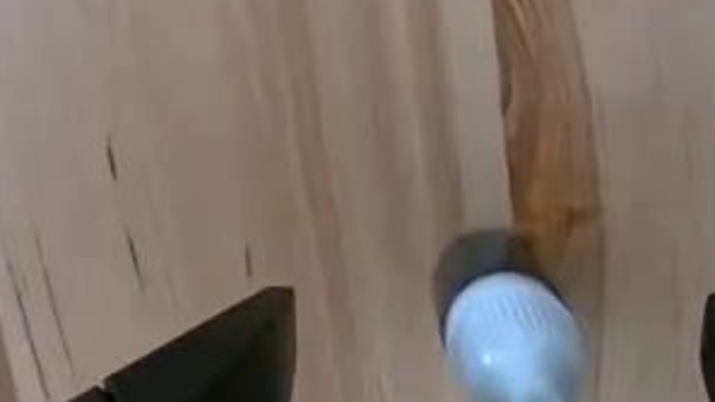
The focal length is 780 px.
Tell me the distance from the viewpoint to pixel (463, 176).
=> 0.134 metres.
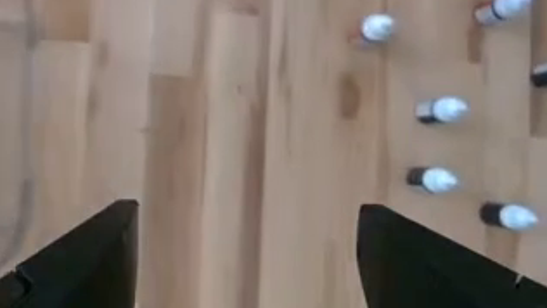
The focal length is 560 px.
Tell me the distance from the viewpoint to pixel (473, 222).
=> 0.470 metres.
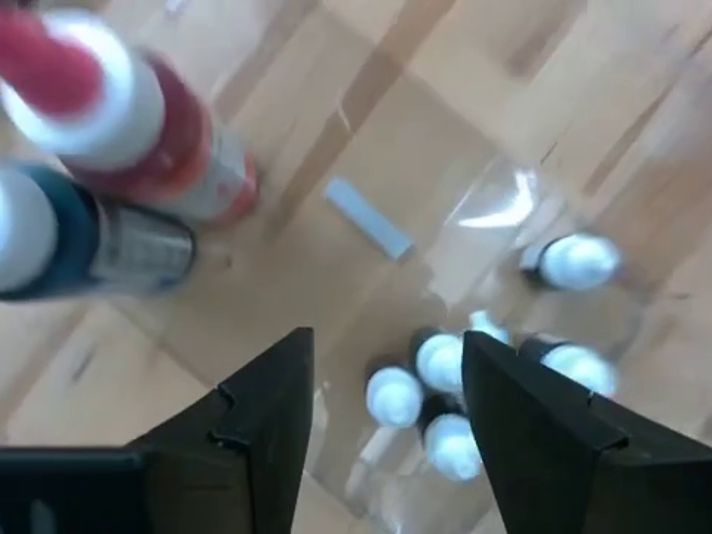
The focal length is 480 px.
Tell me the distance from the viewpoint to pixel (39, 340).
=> 0.195 metres.
